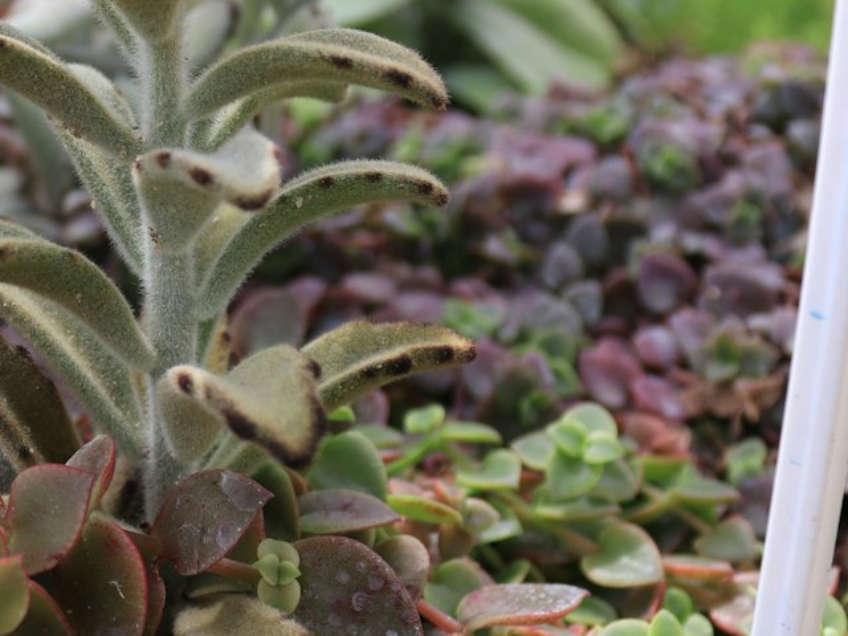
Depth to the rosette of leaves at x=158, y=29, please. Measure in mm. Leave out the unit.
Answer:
372
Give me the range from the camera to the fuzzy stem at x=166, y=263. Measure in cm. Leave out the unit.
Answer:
39.4
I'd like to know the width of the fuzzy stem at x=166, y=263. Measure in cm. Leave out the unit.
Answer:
1.1
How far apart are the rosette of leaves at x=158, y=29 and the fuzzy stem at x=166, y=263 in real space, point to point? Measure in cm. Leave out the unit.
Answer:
5.4
